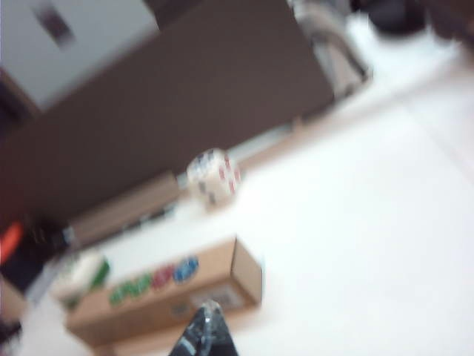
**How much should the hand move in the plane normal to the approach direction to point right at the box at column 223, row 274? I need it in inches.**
Left by 0.7 inches, then down by 8.7 inches.

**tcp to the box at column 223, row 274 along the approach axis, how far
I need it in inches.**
8.5 inches.

